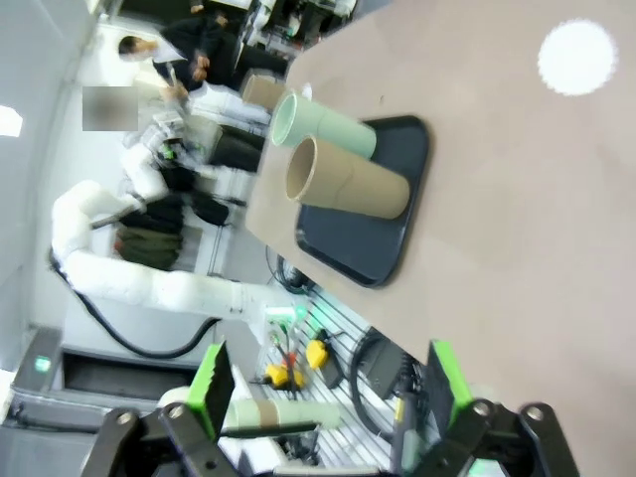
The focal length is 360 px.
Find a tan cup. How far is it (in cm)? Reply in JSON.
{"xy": [328, 176], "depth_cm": 41.7}
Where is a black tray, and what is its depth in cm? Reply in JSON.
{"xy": [361, 245], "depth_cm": 57.2}
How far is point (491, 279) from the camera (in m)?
0.356
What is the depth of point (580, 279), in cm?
26.7
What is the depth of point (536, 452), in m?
0.070
